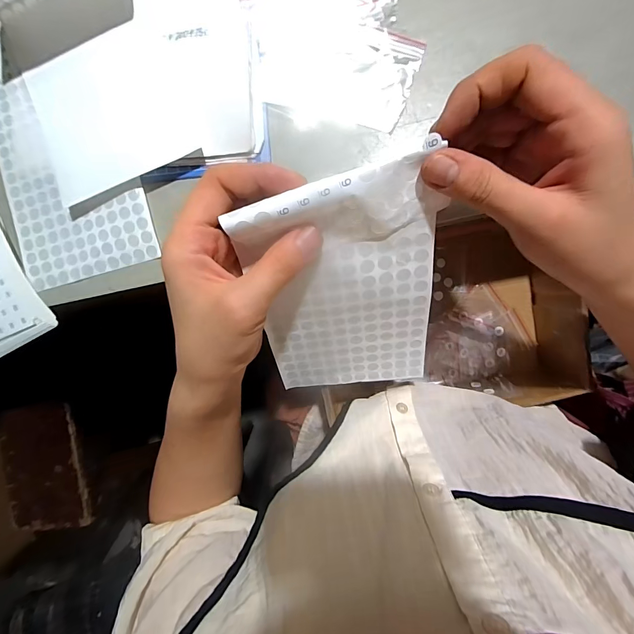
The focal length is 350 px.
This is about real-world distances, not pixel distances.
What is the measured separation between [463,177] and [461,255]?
0.719ft

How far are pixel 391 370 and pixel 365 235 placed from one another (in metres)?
0.140

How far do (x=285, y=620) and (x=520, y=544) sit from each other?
0.141 meters

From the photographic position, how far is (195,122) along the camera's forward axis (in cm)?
28.1

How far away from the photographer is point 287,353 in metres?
0.296

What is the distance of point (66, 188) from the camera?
288mm

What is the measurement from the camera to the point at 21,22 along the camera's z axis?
0.958 ft

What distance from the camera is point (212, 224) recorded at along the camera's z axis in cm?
19.4

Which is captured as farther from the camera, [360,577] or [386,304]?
[386,304]

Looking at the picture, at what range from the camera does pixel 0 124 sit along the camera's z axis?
30.2cm

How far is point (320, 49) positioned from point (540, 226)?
0.699 ft

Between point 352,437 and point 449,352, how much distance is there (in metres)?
0.154

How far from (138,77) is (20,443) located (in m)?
0.687

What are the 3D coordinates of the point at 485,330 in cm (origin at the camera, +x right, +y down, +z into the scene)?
(18.8, 1.5, 39.2)

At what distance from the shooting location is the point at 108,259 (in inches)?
11.67

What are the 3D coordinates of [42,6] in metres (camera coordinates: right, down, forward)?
(-0.224, -0.254, 0.288)

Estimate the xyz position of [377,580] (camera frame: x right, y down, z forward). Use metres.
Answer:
(0.034, 0.149, 0.199)

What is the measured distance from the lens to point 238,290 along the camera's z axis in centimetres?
18.4

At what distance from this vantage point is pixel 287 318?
264mm

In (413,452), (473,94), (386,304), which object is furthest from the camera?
(413,452)

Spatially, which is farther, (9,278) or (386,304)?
(9,278)

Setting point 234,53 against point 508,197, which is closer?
point 508,197

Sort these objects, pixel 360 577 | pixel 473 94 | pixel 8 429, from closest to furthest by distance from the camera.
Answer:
pixel 473 94 → pixel 360 577 → pixel 8 429
